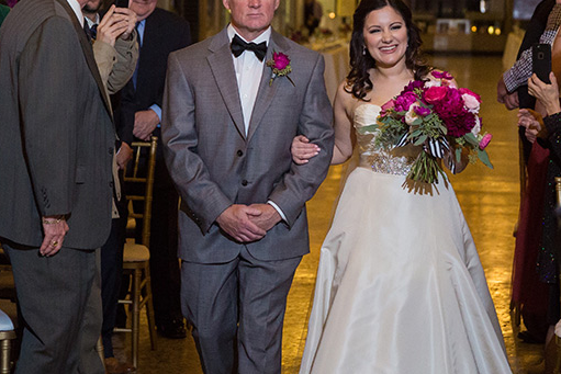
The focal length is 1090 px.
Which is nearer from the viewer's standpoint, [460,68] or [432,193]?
[432,193]

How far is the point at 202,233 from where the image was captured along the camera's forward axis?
3.70 m

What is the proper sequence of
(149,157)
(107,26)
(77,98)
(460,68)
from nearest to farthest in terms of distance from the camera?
(77,98) → (107,26) → (149,157) → (460,68)

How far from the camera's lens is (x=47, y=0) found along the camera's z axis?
11.6 ft

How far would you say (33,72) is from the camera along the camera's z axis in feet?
11.3

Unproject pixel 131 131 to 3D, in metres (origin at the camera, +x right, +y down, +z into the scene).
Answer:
(-0.72, -0.27, 5.28)

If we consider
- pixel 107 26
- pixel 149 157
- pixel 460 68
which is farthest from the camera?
pixel 460 68

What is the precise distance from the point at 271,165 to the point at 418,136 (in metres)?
0.51

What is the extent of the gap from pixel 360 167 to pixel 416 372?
2.48 ft

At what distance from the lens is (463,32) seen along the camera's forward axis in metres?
36.3

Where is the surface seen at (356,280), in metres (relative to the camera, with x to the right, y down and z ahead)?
(0.26, 0.32, 3.71)

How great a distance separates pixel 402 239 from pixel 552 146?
93 cm

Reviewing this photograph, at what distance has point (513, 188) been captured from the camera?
1043 cm

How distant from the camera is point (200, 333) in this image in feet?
12.3

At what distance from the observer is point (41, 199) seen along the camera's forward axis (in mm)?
3471

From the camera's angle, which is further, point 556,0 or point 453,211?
point 556,0

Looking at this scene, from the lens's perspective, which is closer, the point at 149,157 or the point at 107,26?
the point at 107,26

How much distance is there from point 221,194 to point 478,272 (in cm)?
97

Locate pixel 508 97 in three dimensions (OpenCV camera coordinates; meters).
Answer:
(1.16, -0.46, 5.55)

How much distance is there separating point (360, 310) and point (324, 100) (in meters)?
0.74

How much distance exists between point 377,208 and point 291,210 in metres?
0.31

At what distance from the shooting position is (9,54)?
11.5ft

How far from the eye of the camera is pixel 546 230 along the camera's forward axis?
14.5 ft
